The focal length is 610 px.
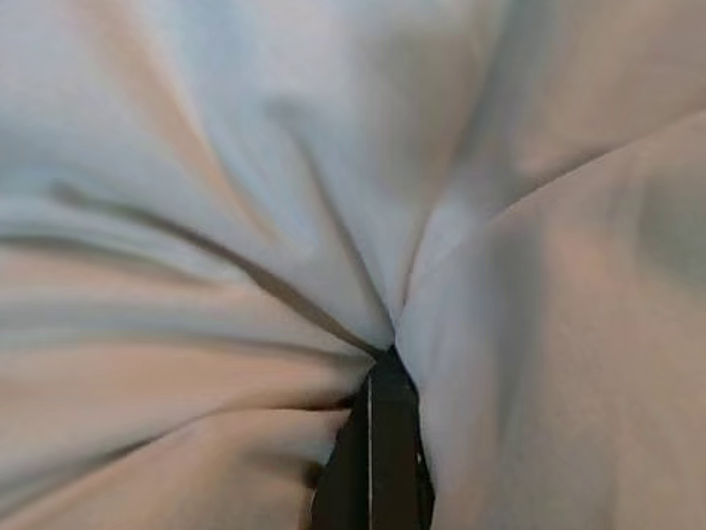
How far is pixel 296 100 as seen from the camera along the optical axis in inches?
3.25

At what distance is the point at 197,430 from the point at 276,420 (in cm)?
1.1

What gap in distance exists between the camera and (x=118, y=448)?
7.7cm

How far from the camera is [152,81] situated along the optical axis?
0.082m

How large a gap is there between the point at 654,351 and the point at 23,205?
80 millimetres

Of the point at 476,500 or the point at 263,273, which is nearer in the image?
the point at 476,500

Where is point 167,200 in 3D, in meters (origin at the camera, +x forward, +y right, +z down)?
(0.084, -0.025, -0.009)

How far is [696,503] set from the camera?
0.200 feet

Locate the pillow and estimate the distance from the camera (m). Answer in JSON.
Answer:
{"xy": [188, 239], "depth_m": 0.086}

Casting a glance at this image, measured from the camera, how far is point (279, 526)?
7.9 cm

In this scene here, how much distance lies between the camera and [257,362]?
89mm

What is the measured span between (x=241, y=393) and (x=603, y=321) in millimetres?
48

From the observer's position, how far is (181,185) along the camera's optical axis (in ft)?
0.275

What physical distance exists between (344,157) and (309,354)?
30 millimetres

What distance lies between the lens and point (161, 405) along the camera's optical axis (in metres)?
0.080

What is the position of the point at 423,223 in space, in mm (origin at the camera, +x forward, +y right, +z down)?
(91, 11, -6)
